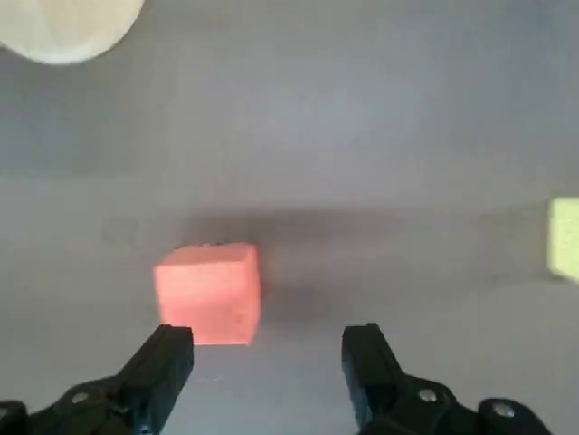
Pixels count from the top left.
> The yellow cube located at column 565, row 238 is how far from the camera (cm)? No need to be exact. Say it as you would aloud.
twenty-eight centimetres
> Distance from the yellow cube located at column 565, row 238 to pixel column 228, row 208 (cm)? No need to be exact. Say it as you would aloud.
twenty-seven centimetres
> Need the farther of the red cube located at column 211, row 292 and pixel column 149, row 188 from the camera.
pixel column 149, row 188
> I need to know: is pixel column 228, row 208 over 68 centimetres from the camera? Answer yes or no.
no
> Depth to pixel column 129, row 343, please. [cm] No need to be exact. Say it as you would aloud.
thirty-one centimetres
